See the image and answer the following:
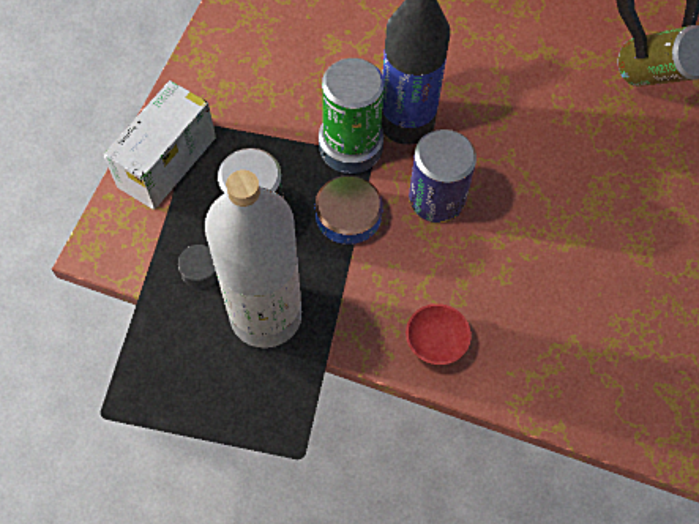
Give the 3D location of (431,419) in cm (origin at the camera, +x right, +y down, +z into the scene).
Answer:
(16.0, 30.5, 176.9)

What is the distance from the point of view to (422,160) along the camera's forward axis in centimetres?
108.6

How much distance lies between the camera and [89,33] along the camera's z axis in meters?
2.162

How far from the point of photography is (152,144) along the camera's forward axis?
44.19 inches

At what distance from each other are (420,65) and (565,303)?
0.342m

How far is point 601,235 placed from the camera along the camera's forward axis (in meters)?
1.169

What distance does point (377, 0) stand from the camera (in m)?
1.332

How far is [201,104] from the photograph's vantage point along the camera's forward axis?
1.149 meters

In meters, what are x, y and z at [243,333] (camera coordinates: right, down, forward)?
(-0.124, 0.084, 1.071)

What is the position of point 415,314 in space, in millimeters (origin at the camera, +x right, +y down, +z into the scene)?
(80, 63, 1093)

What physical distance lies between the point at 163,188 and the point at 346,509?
2.618ft

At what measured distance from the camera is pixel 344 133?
44.41 inches

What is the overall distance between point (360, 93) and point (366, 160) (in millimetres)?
117

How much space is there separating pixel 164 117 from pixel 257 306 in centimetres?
30.7

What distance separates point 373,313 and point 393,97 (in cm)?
27.2

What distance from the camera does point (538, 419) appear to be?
1063 millimetres

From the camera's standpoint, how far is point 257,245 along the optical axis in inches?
34.46
